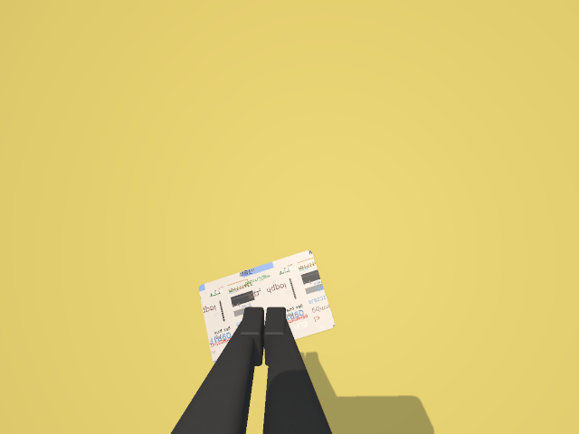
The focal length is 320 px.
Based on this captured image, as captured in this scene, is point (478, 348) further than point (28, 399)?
No

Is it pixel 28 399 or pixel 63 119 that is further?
pixel 63 119

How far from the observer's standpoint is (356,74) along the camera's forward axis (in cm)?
25.7

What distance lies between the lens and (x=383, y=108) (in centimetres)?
24.5

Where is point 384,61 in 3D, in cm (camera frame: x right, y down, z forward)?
(7.6, -12.5, 25.6)

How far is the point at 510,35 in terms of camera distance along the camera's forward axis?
0.801 feet

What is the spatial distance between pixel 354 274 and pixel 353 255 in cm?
1.3

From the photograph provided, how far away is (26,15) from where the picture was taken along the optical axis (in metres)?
0.347

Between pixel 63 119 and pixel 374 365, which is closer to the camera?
pixel 374 365

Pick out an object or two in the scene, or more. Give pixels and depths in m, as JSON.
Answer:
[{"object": "card", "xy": [267, 289], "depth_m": 0.221}]

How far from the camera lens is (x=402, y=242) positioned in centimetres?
21.5

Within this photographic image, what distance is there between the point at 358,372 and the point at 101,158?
0.872 ft

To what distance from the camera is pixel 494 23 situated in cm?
24.9

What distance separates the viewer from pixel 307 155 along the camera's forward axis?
245 mm

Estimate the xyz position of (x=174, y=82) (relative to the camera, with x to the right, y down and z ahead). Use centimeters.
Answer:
(-10.4, -12.1, 28.7)

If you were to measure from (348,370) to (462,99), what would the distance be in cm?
20.9

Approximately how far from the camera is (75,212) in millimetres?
266

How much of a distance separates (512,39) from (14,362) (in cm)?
45.0
